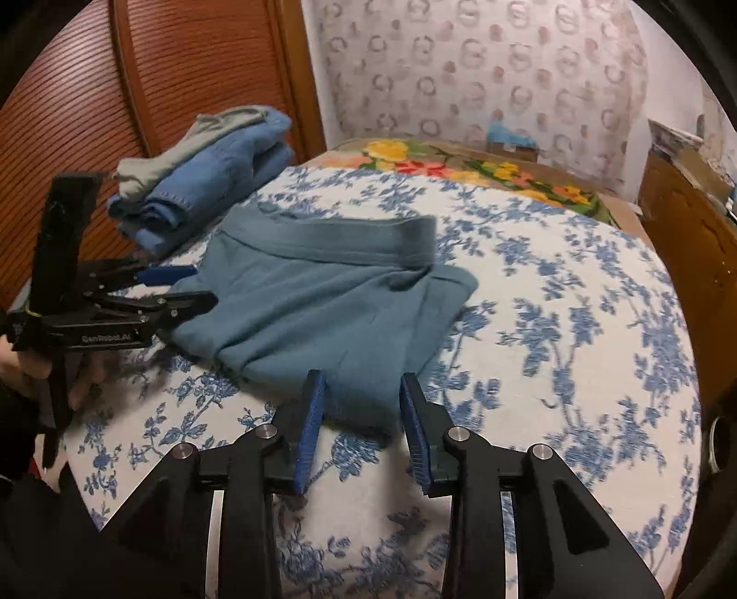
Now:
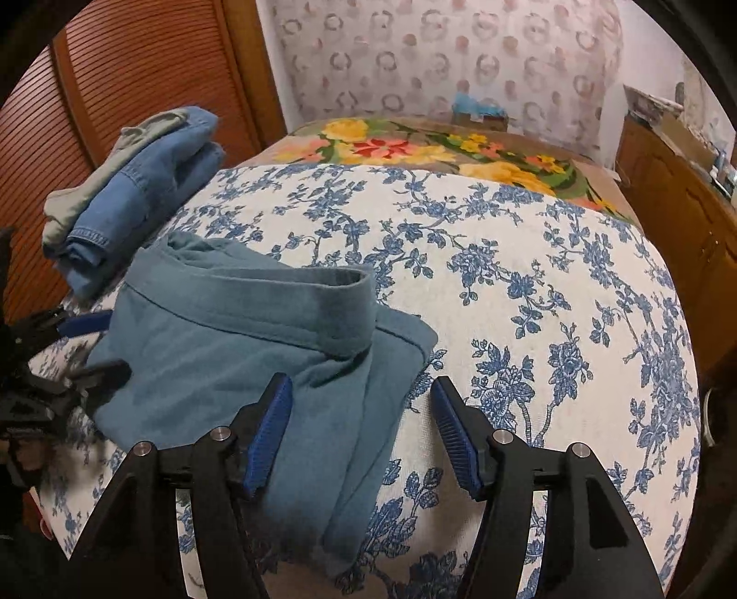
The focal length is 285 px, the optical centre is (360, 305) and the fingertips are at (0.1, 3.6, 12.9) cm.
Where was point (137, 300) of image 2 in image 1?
[230, 243]
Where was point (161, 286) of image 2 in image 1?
[256, 232]
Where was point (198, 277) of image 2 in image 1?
[293, 224]
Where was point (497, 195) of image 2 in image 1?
[529, 207]
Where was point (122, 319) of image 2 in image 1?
[213, 259]
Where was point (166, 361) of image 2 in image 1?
[255, 287]
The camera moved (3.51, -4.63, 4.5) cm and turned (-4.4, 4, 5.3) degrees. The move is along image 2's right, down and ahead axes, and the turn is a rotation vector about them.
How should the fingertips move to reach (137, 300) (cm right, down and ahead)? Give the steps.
In image 1: (230, 243)
Lens distortion: too large to triangulate
Estimated depth ≈ 15.8 cm
Right of the camera ≈ -16.1 cm
Down from the camera ≈ -0.4 cm
Offset = (right, down, depth) - fingertips = (-16.1, -0.4, 15.8) - (0.1, 3.6, 12.9) = (-16.2, -4.0, 2.9) cm
Between the fingers? no
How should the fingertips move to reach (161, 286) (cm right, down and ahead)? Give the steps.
In image 1: (256, 232)
Lens distortion: too large to triangulate
Estimated depth ≈ 16.0 cm
Right of the camera ≈ -13.6 cm
Down from the camera ≈ -1.3 cm
Offset = (right, down, depth) - fingertips = (-13.6, -1.3, 16.0) - (0.1, 3.6, 12.9) = (-13.7, -4.9, 3.1) cm
Between the fingers? no
